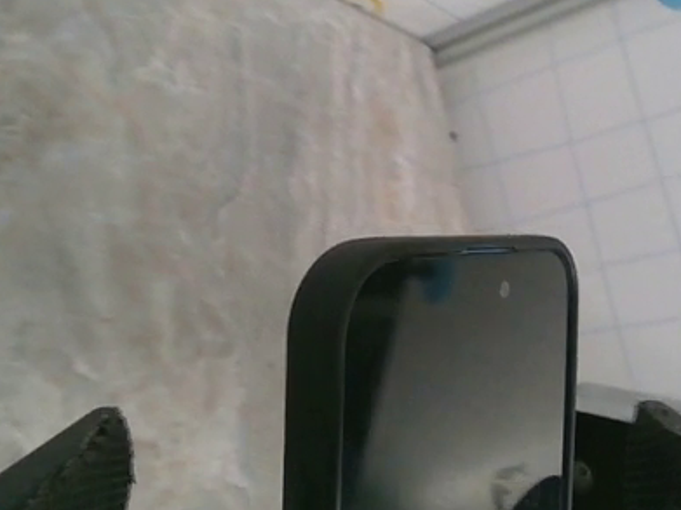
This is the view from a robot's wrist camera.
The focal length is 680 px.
Camera-to-point at (568, 413) range? Answer: 13 cm
Is the point at (591, 63) nearer to the camera than the point at (108, 82), or the other way round? Answer: the point at (108, 82)
Does the point at (378, 289) fall at a range of less than 4 cm from the camera? Yes or no? Answer: no
Compare the depth of the point at (476, 350) and the point at (650, 225); which is closer to the camera? Answer: the point at (476, 350)
What's the distance from my viewpoint to the point at (629, 366)? Answer: 74 cm
Quick check: how far is the point at (591, 63) from the point at (476, 350)? Answer: 72 cm
Kindly provide the distance between the point at (650, 225) and the point at (108, 82). Answer: 58 cm
